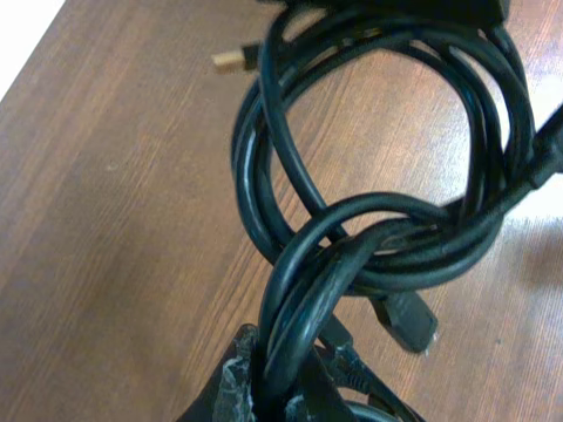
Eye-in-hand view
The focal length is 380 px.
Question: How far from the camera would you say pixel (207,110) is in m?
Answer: 0.460 m

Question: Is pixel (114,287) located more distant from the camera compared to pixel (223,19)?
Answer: Nope

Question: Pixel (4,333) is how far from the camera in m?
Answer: 0.414 m

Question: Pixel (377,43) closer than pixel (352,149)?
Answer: Yep

